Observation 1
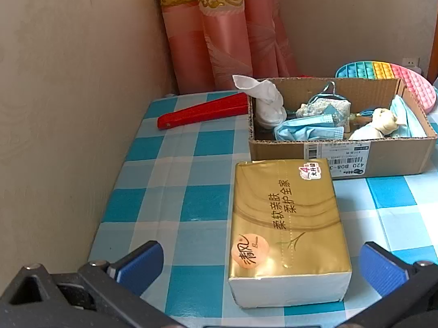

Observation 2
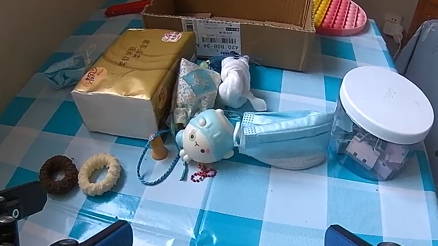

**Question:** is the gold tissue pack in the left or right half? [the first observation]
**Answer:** right

